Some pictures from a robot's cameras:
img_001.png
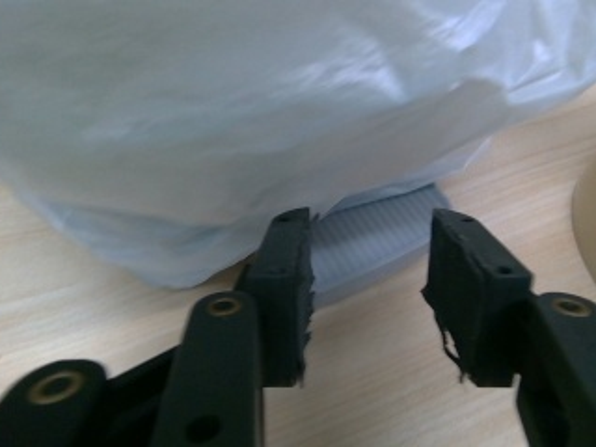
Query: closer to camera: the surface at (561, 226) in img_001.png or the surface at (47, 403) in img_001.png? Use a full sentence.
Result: Of the surface at (561, 226) in img_001.png and the surface at (47, 403) in img_001.png, the one in front from the camera's view is the surface at (47, 403) in img_001.png.
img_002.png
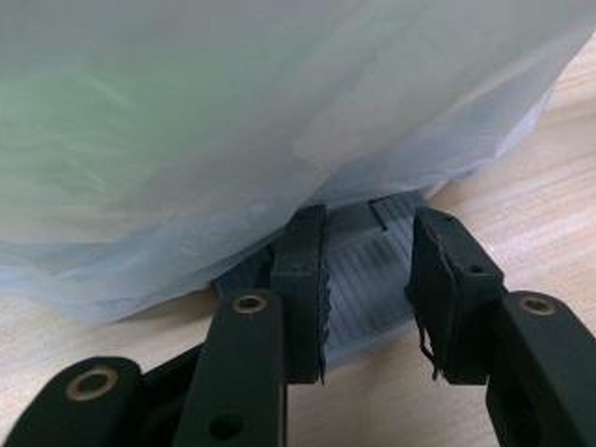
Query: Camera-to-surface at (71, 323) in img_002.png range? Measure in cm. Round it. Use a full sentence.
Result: The surface at (71, 323) in img_002.png appears at a camera distance of 13cm.
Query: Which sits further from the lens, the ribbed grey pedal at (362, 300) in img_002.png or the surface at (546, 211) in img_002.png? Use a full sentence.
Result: Comparing how far the surface at (546, 211) in img_002.png and the ribbed grey pedal at (362, 300) in img_002.png are from the camera, the farther is the surface at (546, 211) in img_002.png.
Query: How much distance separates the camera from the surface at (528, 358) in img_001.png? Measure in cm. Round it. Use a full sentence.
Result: Measured from the camera, the surface at (528, 358) in img_001.png is 7cm away.
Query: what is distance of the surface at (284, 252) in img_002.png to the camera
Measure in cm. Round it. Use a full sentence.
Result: The surface at (284, 252) in img_002.png is at a depth of 9cm.
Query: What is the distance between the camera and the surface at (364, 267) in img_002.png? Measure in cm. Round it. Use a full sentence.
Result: The surface at (364, 267) in img_002.png has a depth from the camera of 12cm.
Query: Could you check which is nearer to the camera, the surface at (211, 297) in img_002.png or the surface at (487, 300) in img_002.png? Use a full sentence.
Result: Of the surface at (487, 300) in img_002.png and the surface at (211, 297) in img_002.png, the one nearer the lens is the surface at (487, 300) in img_002.png.
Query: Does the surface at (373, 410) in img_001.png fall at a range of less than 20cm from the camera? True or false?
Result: true
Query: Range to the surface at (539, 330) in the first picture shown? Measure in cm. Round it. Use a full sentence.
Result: The surface at (539, 330) in the first picture shown lies at roughly 6cm from the camera.
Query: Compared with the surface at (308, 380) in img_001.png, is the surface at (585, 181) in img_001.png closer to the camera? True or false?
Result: false
